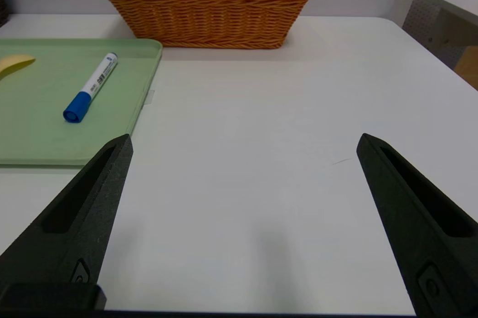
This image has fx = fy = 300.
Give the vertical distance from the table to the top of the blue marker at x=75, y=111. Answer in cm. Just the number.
1.9

